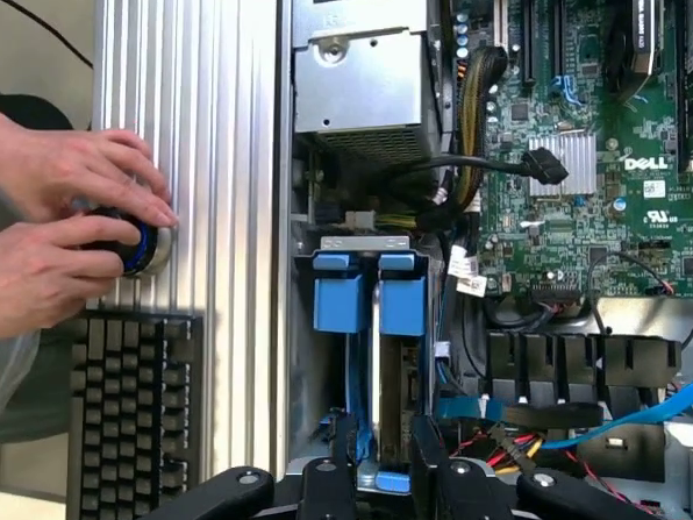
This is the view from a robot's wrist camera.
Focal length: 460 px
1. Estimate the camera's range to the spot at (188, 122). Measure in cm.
The camera is 42.9 cm from the spot at (188, 122).
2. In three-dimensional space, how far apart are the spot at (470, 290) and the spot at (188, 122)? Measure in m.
About 0.306 m apart.
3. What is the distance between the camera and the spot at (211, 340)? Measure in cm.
41.5 cm.
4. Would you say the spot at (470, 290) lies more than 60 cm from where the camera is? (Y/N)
N.
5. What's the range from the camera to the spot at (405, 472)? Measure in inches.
Approximately 8.5 in.
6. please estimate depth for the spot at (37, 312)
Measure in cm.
34.3 cm.
